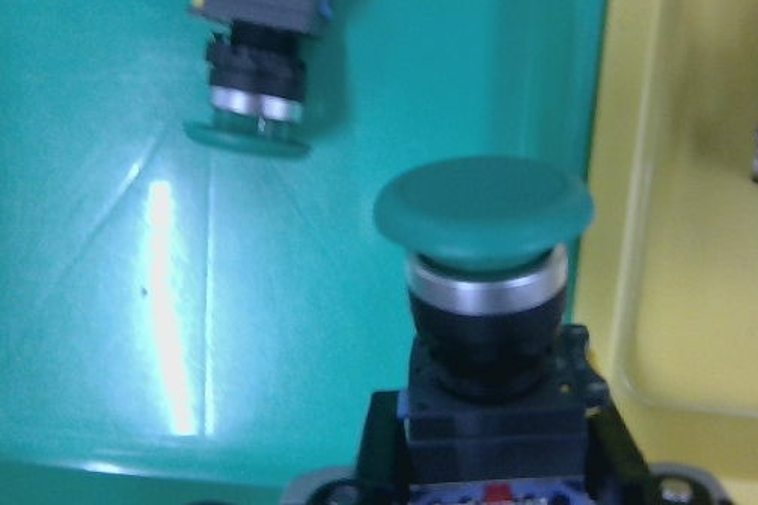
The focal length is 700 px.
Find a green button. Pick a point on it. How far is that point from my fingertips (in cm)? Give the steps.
Where the fingertips would meet: at (489, 433), depth ≈ 16.0 cm
Green button: at (475, 213), depth ≈ 12.8 cm
Forward = object depth − fingertip depth = 12.8 − 16.0 = -3.2 cm
Right of the fingertips ≈ -0.5 cm
Down from the fingertips ≈ -5.2 cm
Straight-line distance = √(forward² + right² + down²) = √((-3.2)² + (-0.5)² + (-5.2)²) = 6.1 cm
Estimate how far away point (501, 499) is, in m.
0.133
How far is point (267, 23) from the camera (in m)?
0.202
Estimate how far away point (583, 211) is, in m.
0.133
